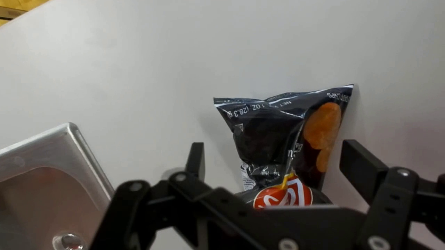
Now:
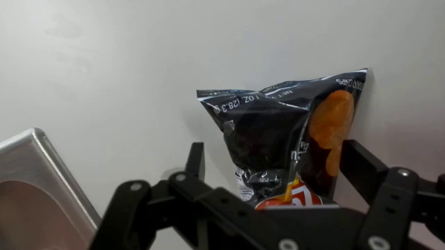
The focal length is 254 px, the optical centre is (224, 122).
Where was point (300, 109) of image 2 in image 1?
[296, 117]
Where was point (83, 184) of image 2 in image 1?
[108, 172]
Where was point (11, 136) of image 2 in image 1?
[48, 129]
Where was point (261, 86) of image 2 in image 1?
[266, 96]
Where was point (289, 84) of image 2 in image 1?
[288, 95]
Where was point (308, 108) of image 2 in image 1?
[303, 116]
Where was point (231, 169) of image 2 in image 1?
[237, 164]
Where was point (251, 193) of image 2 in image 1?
[253, 184]
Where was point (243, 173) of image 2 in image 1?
[247, 166]
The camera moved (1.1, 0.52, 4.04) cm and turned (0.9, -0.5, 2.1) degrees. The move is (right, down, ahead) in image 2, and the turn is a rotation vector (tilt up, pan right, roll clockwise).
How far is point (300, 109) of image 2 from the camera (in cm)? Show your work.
Same point in image 1: (296, 117)
Lens distortion: small
Corrected for the turn = (296, 117) rotated by (-0.9, 0.5, -2.1) degrees = (298, 118)
Shift in y = 118 - 109 = 9 px, too small to triangulate
Depth by eye ≈ 16.0 cm
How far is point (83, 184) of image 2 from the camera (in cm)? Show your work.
Same point in image 1: (108, 172)
Lens distortion: small
Corrected for the turn = (108, 172) rotated by (-0.9, 0.5, -2.1) degrees = (112, 180)
Shift in x = 112 - 83 = 29 px
Pixels from centre = 112 - 224 = -112 px
Depth = (focal length × move right - pixels from centre × move ahead) / shift = (254 × 1.1 - (-112) × 4.04) / 29 = (279.4 - (-452.48)) / 29 = 731.88 / 29 = 25.2 cm
